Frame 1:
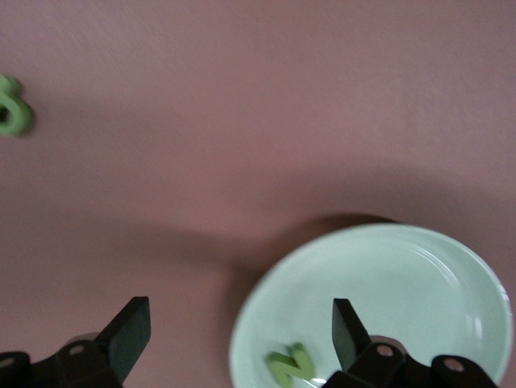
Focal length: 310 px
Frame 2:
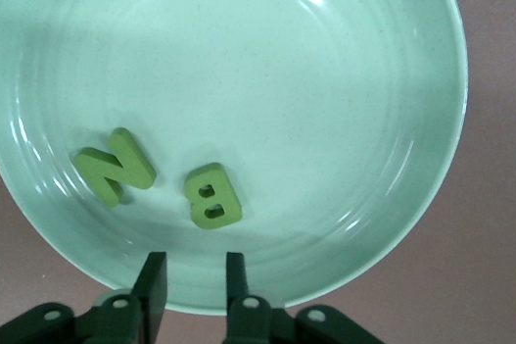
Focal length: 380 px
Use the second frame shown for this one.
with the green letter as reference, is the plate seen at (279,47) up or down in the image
up
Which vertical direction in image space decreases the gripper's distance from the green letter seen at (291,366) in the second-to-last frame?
down
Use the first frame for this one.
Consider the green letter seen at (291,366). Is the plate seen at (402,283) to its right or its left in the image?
right
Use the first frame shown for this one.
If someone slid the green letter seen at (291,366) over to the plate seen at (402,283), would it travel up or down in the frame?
up
